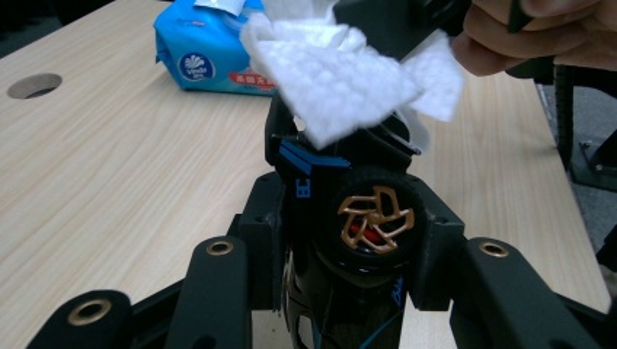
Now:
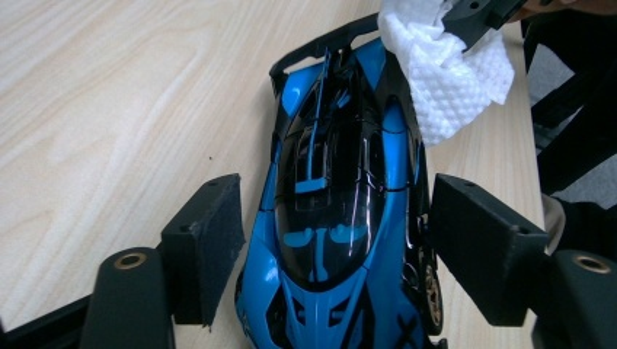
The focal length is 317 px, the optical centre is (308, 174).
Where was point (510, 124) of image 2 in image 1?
[560, 238]
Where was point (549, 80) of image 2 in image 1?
[609, 117]
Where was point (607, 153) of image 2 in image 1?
out of view
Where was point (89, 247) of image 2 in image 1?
out of view
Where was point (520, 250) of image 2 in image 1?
on the gripper
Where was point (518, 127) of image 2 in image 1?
[571, 240]
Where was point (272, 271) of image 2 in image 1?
out of view
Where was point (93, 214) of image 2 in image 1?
out of view
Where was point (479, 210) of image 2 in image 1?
on the gripper
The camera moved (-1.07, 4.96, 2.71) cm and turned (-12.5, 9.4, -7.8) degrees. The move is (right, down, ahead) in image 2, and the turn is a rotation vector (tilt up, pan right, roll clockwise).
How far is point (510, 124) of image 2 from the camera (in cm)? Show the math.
In image 1: (560, 238)
Lens distortion: small
Corrected for the turn = (560, 238) rotated by (12.5, -9.4, 7.8) degrees = (474, 191)
Parallax in y = 191 - 124 = 67 px
Pixels from centre = 191 - 174 = 17 px
Depth = (focal length * move down - pixels from centre * move ahead) / parallax = (317 * 4.96 - 17 * 2.71) / 67 = (1572.32 - 46.07) / 67 = 1526.25 / 67 = 22.8 cm
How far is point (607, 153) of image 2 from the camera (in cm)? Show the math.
In image 1: out of view, so can't triangulate
Estimated depth ≈ 38.4 cm
